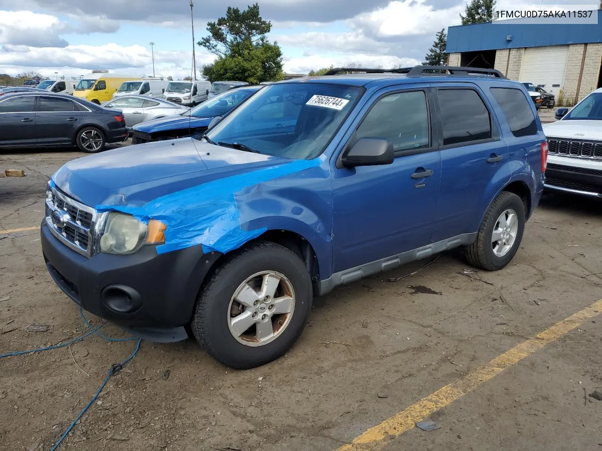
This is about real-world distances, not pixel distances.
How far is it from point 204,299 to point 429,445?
1417mm

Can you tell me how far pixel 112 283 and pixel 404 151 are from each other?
89.5 inches

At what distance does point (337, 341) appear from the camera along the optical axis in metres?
3.47

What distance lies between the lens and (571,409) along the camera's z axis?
279 centimetres

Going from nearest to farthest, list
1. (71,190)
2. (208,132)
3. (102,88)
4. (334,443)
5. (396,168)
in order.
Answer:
(334,443) < (71,190) < (396,168) < (208,132) < (102,88)

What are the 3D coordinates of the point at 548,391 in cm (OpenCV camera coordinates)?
(149, 100, 296)

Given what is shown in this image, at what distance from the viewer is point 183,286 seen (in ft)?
8.77

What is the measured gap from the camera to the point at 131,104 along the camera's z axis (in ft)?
53.6

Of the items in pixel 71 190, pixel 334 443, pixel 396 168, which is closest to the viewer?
pixel 334 443

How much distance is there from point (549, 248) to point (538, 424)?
347cm

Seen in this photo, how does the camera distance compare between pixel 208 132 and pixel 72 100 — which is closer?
pixel 208 132

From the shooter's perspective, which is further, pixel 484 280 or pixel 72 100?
pixel 72 100

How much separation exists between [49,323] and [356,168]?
8.23 feet

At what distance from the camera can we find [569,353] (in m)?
3.37

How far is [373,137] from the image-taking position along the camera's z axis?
3.29 meters

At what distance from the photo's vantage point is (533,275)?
4.80m

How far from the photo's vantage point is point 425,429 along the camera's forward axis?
103 inches

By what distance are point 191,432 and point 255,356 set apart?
62 centimetres

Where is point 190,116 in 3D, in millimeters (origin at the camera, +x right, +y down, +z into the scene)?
(-2077, -2050, 9219)

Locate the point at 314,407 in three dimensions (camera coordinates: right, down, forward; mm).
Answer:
(78, 1027, 2760)

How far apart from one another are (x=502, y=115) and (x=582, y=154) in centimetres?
302

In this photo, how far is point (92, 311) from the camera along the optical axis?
2777 mm

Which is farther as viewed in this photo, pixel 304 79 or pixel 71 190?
pixel 304 79
